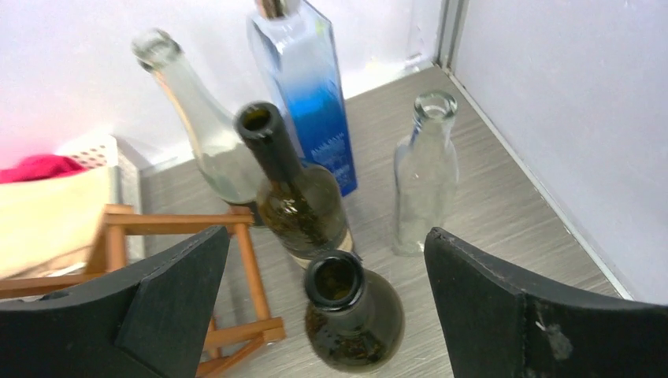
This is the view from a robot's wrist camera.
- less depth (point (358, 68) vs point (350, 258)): point (350, 258)
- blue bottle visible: yes
